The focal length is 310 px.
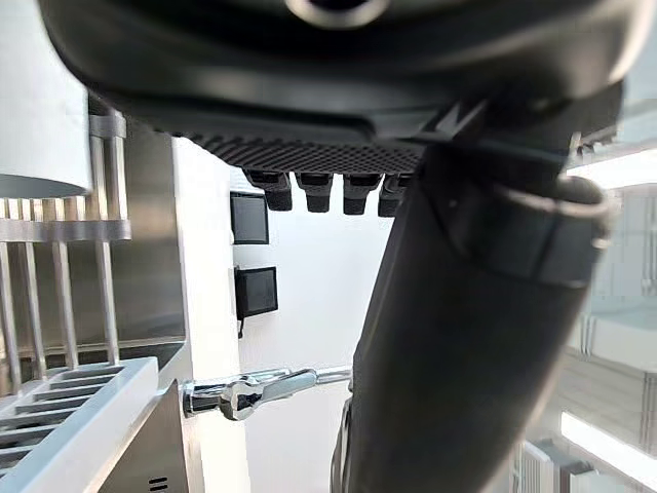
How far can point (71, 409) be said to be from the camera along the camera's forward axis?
0.20 metres

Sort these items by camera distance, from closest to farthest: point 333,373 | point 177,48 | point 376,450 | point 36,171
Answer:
point 177,48
point 376,450
point 36,171
point 333,373

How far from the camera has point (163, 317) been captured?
37.7 centimetres

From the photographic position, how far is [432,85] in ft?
0.14

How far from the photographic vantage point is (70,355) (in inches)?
9.78

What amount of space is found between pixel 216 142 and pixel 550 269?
0.07 metres

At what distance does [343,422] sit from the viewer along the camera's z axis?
8.2 cm

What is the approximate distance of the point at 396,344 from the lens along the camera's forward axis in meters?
0.05

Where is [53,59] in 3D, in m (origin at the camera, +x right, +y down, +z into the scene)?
(-0.143, -0.102, 0.147)

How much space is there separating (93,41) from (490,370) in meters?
0.07

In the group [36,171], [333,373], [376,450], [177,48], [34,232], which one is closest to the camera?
[177,48]

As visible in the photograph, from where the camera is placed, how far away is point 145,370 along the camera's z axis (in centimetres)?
27.4

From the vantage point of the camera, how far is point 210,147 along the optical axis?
7.0cm

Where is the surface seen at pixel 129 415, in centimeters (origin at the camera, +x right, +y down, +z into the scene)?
(-16.4, 11.6, 23.6)

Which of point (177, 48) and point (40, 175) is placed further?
point (40, 175)

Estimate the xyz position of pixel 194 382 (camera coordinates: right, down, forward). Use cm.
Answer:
(-18.8, 15.0, 39.0)

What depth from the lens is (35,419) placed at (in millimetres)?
180

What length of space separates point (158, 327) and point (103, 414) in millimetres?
188

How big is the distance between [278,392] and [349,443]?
0.34m

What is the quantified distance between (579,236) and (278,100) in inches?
1.82

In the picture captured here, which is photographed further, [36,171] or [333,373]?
[333,373]

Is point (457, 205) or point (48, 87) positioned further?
point (48, 87)
